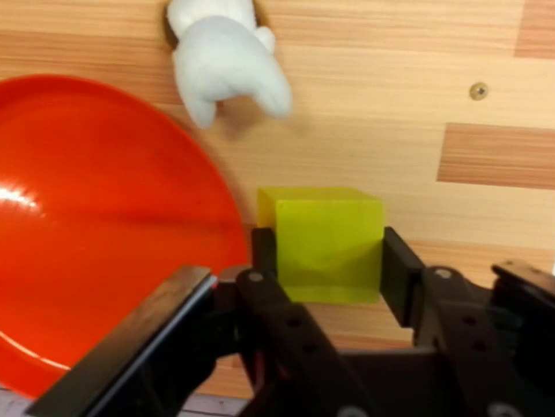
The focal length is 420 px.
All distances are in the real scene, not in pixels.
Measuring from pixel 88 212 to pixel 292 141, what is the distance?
12.0 cm

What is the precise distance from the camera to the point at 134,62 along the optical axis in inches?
8.34

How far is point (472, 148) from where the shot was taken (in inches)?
8.62

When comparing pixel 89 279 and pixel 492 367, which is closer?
pixel 492 367

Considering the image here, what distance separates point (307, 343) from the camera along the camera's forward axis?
9.0 cm

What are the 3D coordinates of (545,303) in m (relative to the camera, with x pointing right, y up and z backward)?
(0.069, -0.024, -0.113)

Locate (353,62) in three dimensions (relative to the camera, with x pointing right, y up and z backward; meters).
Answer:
(0.037, 0.071, -0.210)

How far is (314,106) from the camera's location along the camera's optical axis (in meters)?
0.216

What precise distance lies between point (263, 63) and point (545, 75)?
0.139m

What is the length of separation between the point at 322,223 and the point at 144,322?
0.260ft

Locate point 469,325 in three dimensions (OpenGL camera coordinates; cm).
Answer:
(4.3, -2.6, -9.8)

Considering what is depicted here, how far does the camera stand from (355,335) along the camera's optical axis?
0.249 metres

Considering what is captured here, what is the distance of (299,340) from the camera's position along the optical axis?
0.091 m

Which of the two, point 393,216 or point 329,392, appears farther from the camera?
point 393,216

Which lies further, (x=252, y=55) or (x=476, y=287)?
(x=252, y=55)

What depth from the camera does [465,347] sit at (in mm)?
91

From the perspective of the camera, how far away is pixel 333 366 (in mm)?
81

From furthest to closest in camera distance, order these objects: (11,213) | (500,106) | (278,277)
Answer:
1. (11,213)
2. (500,106)
3. (278,277)

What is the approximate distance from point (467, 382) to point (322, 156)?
6.14 inches

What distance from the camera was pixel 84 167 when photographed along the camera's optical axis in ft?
0.741

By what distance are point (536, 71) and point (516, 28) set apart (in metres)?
0.022

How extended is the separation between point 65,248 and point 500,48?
0.822 feet

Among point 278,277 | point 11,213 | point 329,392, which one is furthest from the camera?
point 11,213
